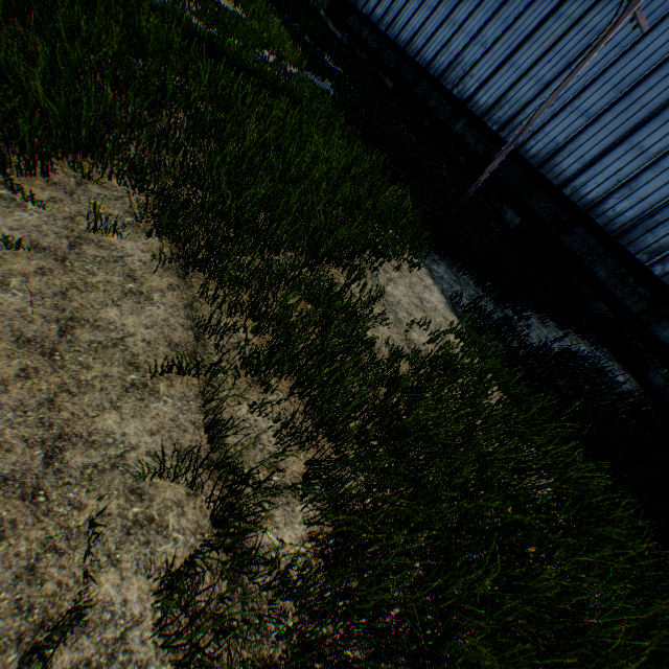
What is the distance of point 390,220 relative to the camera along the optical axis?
731 centimetres

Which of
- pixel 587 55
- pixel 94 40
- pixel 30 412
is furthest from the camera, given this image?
pixel 587 55

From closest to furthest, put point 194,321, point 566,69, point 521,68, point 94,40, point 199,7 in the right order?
point 194,321, point 94,40, point 199,7, point 566,69, point 521,68

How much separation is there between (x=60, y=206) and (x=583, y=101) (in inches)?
700

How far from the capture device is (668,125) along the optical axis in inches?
444

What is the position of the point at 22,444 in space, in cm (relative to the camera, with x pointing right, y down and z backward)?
(-195, 69, -209)

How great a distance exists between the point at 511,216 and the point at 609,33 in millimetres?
6656

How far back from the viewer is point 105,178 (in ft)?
12.7

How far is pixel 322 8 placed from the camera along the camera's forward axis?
27.6 meters

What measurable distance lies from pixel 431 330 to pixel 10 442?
5.15m

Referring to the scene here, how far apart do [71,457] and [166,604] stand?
109 centimetres

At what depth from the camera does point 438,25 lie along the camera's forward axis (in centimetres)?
1892

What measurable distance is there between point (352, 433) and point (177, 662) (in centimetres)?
189

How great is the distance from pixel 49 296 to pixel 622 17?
41.2 feet

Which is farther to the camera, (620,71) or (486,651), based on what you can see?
(620,71)

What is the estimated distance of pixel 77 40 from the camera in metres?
5.11

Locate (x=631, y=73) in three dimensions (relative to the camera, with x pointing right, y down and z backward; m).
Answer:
(10.90, -9.56, -12.26)

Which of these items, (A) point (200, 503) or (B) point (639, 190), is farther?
(B) point (639, 190)

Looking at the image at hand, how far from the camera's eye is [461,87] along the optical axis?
17.1 m

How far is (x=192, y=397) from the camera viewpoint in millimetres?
2834

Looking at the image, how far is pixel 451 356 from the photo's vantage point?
16.1 ft

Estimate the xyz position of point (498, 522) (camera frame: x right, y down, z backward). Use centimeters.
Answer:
(168, 192, -343)

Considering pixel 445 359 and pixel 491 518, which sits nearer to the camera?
pixel 491 518
